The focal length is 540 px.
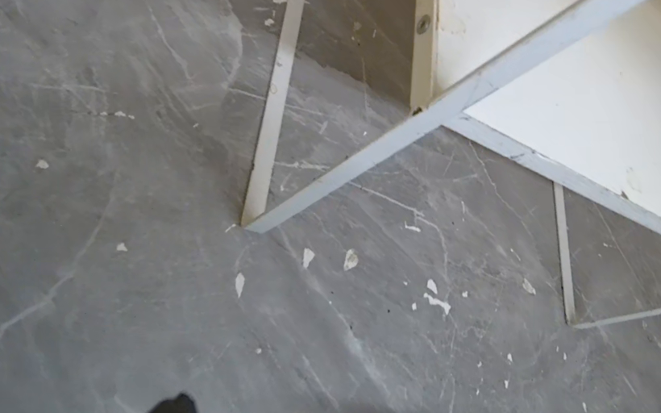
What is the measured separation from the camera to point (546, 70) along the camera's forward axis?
227 millimetres

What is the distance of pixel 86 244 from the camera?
0.273 metres

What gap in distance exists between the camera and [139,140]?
297 mm

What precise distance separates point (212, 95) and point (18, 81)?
92 millimetres

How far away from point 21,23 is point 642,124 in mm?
318

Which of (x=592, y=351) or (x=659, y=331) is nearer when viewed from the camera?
(x=592, y=351)

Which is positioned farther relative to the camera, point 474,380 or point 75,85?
point 474,380

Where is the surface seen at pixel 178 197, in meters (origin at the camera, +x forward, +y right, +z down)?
(0.300, -0.076, -0.007)

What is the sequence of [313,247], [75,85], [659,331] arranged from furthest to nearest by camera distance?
[659,331] → [313,247] → [75,85]

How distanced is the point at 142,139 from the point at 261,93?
0.078 meters

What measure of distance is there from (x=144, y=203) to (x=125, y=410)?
0.286ft

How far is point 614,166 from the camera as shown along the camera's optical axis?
235mm

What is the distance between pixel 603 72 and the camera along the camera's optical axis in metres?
0.257

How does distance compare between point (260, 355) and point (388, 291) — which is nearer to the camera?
point (260, 355)

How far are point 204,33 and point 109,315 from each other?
0.157 metres

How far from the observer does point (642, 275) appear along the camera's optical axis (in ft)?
1.702

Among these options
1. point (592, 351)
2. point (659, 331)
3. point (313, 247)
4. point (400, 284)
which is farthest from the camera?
point (659, 331)

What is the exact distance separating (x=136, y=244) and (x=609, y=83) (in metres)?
0.248

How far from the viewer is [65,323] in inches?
10.29

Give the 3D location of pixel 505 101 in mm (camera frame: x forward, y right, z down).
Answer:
(204, 70, -39)

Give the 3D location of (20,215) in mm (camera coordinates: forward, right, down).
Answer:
(262, -131, 1)

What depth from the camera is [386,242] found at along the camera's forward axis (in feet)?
1.185

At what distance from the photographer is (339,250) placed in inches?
13.44
